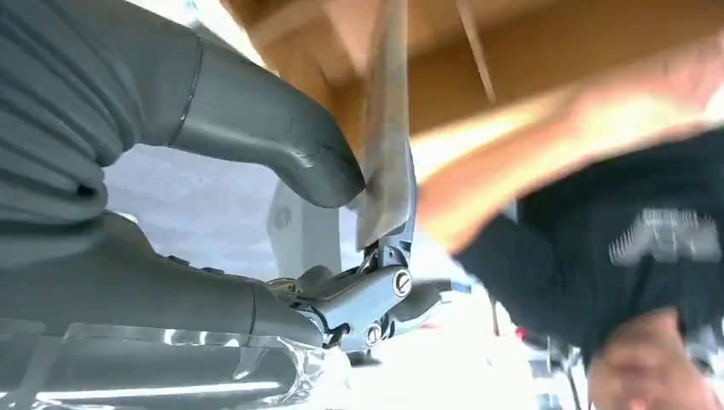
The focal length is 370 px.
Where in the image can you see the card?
[383,128]

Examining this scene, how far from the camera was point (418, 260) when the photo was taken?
4.062 m
